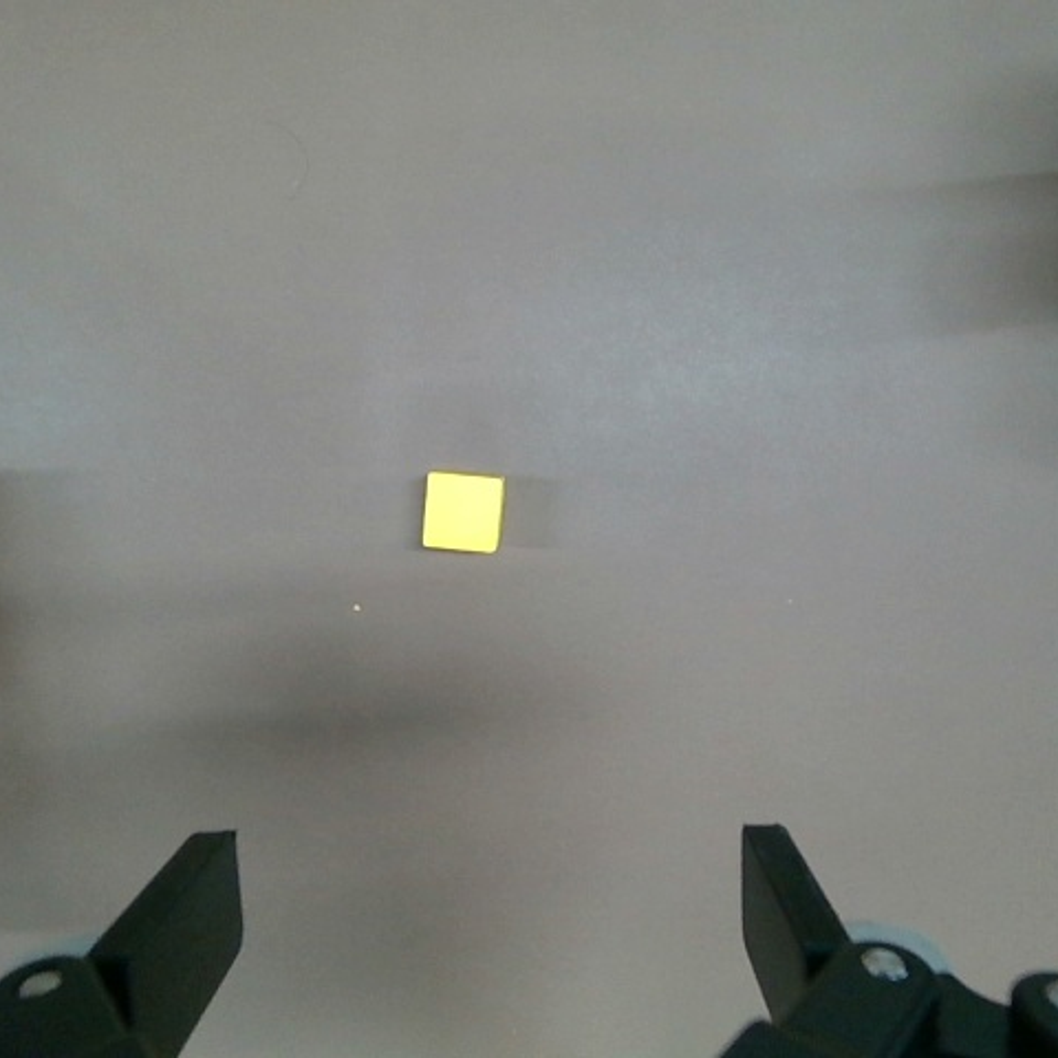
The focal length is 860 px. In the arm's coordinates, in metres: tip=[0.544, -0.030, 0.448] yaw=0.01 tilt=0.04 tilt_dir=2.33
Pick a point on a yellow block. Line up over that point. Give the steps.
Yellow block: at (463, 510)
Going straight down, the gripper lands at: (546, 563)
Gap right in the picture ≈ -0.050 m
Gap up in the picture ≈ 0.042 m
Picture right, in the arm's axes = (cos(yaw), sin(yaw)) = (cos(0.01), sin(0.01)) = (1.000, 0.010)
Picture up, in the arm's axes = (-sin(yaw), cos(yaw)) = (-0.010, 1.000)
Move = gap right × picture right + gap up × picture up = -0.050 × (1.000, 0.010) + 0.042 × (-0.010, 1.000) = (-0.050, 0.042) m
New position = tip + move = (0.544, -0.030) + (-0.050, 0.042) = (0.494, 0.012) m
Length of the move = √((-0.050)² + 0.042²) = 0.065 m
Already lined up (within 0.02 m)? 0.065 ≥ 0.02, so no
